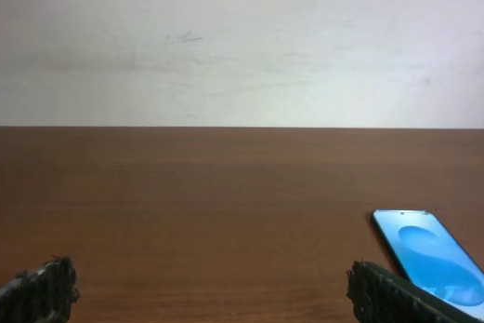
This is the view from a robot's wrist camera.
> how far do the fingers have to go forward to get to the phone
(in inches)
6.3 inches
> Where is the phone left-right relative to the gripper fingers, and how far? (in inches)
8.8 inches to the right
